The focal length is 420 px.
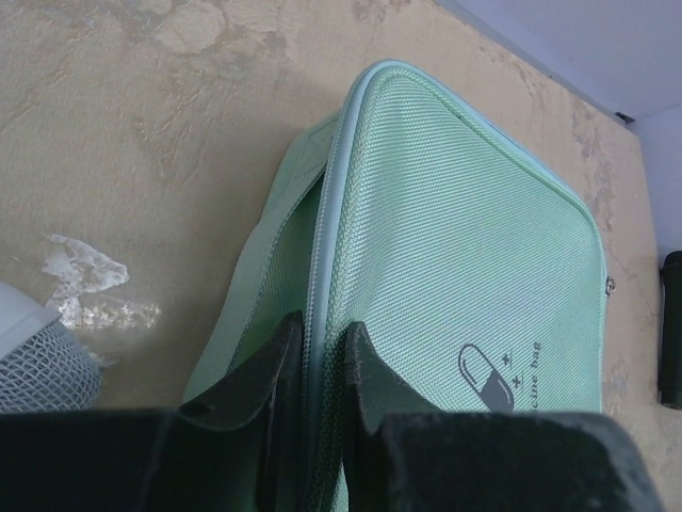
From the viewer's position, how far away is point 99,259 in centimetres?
17.5

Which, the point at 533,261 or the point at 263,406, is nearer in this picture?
the point at 263,406

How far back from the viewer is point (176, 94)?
206 mm

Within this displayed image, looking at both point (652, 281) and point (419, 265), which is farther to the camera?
point (652, 281)

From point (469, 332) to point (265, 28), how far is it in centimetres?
20.8

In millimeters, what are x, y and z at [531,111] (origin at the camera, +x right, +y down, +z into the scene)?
(196, -158, 442)

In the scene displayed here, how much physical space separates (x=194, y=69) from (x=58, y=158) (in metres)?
0.082

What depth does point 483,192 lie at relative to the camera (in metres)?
0.198

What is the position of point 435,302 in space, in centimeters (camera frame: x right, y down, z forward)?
(3.5, 1.7, 16.8)

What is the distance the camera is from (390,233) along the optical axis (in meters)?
0.157

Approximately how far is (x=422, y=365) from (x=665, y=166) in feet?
2.337

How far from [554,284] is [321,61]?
19.7 centimetres

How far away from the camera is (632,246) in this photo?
56.9 cm

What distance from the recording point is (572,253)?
242 millimetres

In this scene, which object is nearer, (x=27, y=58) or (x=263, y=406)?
(x=263, y=406)

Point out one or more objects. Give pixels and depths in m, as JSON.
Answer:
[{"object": "kit", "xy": [458, 245], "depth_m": 0.182}, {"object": "white-and-grey cylinder", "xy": [37, 357], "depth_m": 0.123}]

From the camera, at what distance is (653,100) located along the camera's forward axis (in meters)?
0.631

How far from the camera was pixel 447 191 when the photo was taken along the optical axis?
18.2 cm
